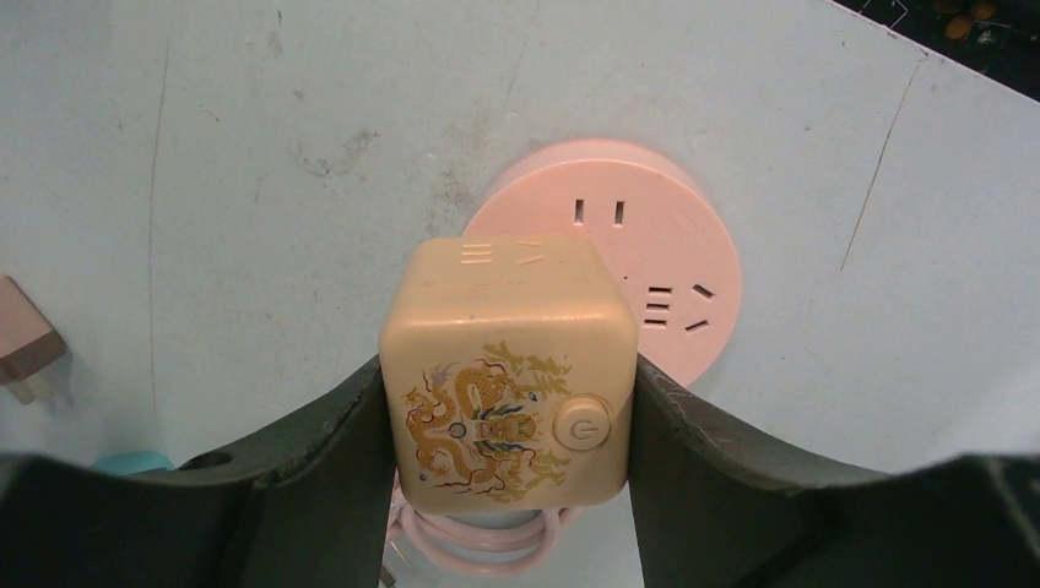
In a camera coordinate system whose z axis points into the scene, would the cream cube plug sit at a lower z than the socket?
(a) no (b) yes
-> b
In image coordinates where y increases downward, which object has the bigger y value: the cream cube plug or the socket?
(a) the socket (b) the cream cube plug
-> b
